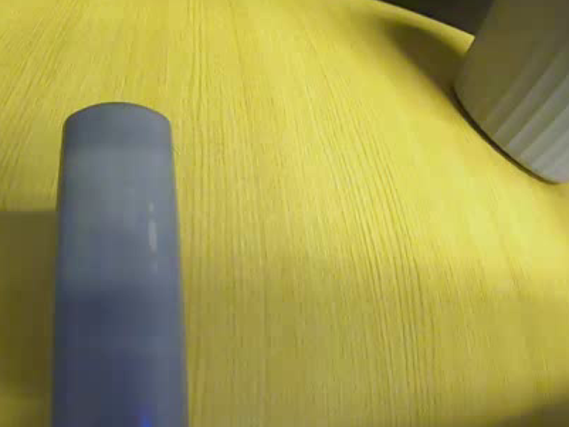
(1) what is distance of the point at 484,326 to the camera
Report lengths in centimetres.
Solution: The point at 484,326 sits about 25.4 cm away.
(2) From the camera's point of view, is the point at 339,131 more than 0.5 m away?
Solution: No
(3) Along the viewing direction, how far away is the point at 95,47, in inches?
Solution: Close to 12.1 in.
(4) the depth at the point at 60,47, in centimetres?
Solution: It's about 29.8 cm away.
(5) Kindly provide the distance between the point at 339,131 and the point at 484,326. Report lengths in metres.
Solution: Straight line: 0.174 m.
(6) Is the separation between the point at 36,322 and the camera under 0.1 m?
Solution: No
